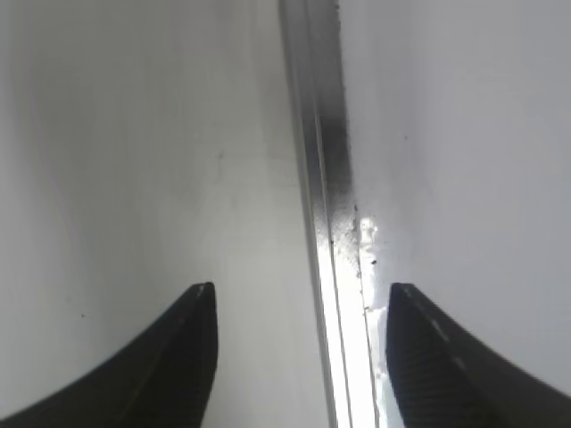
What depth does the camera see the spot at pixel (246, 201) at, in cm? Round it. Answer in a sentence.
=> Looking through the camera, the spot at pixel (246, 201) is about 17 cm away.
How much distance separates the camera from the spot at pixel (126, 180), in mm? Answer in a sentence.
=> The spot at pixel (126, 180) has a depth from the camera of 171 mm.
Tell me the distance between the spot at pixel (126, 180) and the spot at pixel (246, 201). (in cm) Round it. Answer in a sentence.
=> The straight-line distance between the spot at pixel (126, 180) and the spot at pixel (246, 201) is 5 cm.
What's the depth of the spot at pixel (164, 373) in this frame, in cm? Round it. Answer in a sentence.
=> Looking through the camera, the spot at pixel (164, 373) is about 8 cm away.
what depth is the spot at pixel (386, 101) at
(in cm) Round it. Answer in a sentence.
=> Relative to the camera, the spot at pixel (386, 101) sits at a depth of 16 cm.
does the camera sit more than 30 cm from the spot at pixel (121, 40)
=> No.
